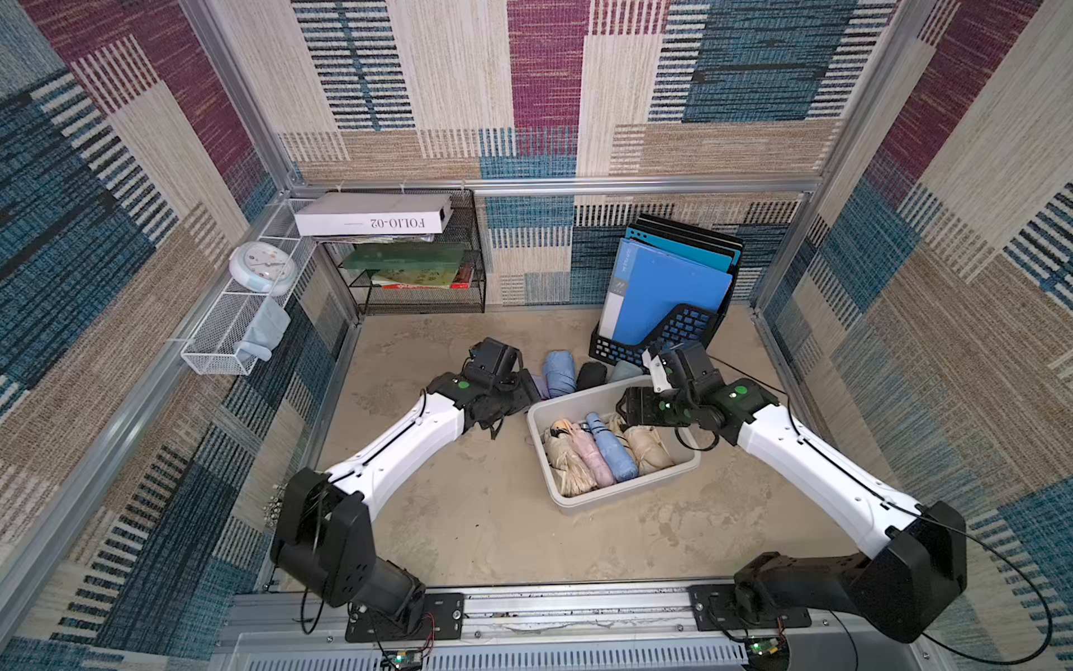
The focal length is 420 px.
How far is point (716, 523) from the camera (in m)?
0.852
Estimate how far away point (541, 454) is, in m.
0.793
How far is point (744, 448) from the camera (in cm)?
55.0
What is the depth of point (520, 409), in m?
0.762
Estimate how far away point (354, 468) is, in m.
0.465
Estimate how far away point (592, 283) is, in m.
1.221
